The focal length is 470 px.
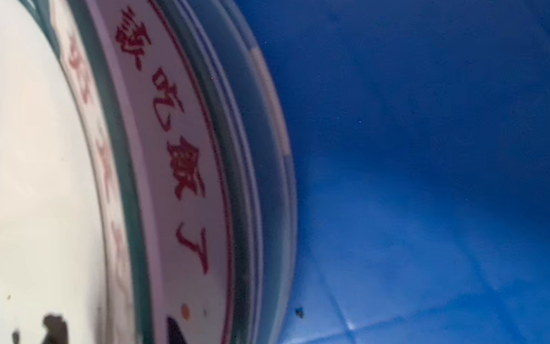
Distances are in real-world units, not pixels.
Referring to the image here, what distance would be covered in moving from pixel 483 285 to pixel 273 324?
50mm

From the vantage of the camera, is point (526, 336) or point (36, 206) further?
point (526, 336)

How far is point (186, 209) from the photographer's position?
3.93 inches

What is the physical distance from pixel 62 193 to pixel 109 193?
43 millimetres

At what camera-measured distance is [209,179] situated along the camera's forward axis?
108 mm

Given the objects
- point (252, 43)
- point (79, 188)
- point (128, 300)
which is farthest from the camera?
point (252, 43)

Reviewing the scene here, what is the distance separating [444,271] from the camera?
144mm

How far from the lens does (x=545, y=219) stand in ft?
0.446

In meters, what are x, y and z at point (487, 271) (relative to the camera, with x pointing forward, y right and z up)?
(0.141, 0.046, -0.020)

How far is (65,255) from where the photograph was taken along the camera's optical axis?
0.112 m

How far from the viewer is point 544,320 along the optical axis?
14.0 cm

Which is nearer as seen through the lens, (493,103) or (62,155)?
(62,155)

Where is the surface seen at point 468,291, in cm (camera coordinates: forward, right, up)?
(14.3, 4.2, -2.5)

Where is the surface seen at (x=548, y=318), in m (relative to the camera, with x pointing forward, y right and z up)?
(0.140, 0.056, -0.028)

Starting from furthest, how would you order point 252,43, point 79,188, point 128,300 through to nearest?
point 252,43 > point 79,188 > point 128,300

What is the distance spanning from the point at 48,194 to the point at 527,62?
0.381 ft

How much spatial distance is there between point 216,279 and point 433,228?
61mm

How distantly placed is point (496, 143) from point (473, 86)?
0.013 m

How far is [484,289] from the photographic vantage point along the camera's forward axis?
0.142 m

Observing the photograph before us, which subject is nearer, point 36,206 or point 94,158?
point 94,158

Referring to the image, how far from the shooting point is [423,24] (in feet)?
0.438

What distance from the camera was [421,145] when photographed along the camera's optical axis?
13.9cm
